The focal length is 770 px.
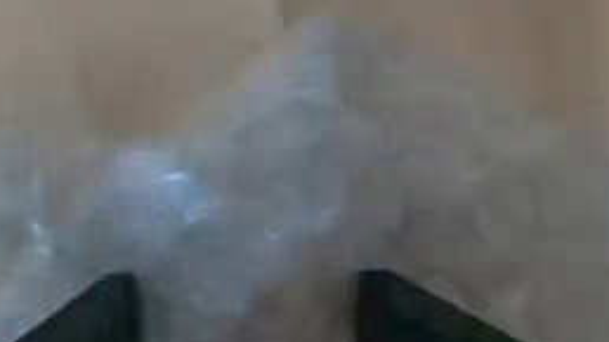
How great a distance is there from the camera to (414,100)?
0.102 meters

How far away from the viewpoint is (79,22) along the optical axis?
96 mm

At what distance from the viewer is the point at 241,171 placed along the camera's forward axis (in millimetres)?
100

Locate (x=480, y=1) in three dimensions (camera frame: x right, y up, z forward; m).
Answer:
(0.022, 0.021, 0.101)

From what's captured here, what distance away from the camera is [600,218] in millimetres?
106

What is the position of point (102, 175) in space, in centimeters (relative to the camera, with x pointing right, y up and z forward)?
(-2.7, -0.1, 9.8)

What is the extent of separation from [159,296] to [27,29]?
3.9 centimetres

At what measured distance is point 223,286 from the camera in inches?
3.98

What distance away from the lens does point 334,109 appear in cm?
10.0

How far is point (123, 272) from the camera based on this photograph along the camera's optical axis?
9.9 cm

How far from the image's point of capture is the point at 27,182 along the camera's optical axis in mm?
97

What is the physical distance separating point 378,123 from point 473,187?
0.049 feet

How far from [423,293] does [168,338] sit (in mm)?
34

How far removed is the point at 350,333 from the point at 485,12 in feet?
0.149
